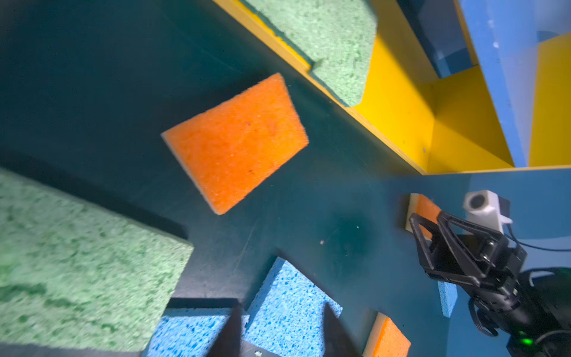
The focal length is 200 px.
(1) Relative to the green sponge at pixel <90, 272>, does the blue sponge at pixel <284, 327> belong to the background or the foreground of the shot?
Solution: The background
(2) To pass between the blue sponge at pixel <284, 327> and the green sponge at pixel <90, 272> without going around either, which side of the blue sponge at pixel <284, 327> should the fingers skim past, right or left?
Solution: Left
(3) If a hook dragged the green sponge at pixel <90, 272> horizontally until it lined up with the picture's centre, would it move right or left?
Solution: Right
(4) If a banner gradually covered the image from the top down, which of the small orange sponge at pixel <230, 146> or the blue sponge at pixel <284, 327> would be hidden first?
Solution: The small orange sponge
